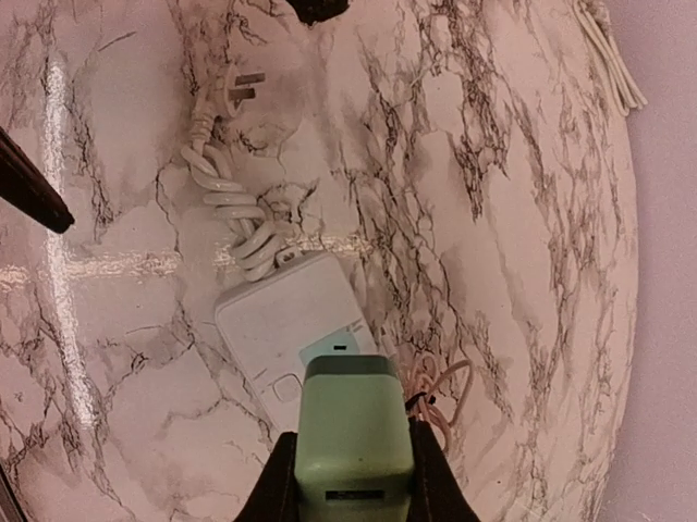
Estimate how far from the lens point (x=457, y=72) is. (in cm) 28.0 cm
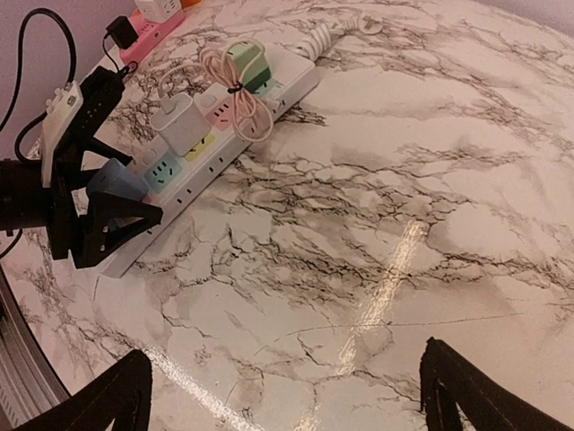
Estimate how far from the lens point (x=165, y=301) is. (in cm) 25.9 cm
